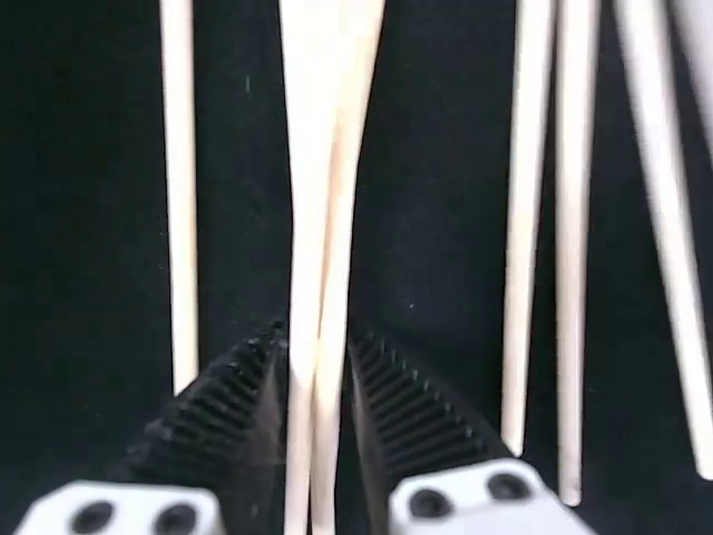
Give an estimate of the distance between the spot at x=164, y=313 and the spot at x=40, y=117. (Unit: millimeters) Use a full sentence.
The real-world distance between the spot at x=164, y=313 and the spot at x=40, y=117 is approximately 50 millimeters.
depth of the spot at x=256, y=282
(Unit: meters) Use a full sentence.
From where the picture was taken, the spot at x=256, y=282 is about 0.122 meters away.
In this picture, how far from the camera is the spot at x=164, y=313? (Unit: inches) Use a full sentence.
The range from the camera to the spot at x=164, y=313 is 4.8 inches.
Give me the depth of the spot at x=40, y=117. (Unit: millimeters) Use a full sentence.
Seen from the camera, the spot at x=40, y=117 lies at a depth of 109 millimeters.
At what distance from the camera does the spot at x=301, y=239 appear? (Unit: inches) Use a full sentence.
The range from the camera to the spot at x=301, y=239 is 4.5 inches.
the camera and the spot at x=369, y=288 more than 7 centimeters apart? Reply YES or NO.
YES
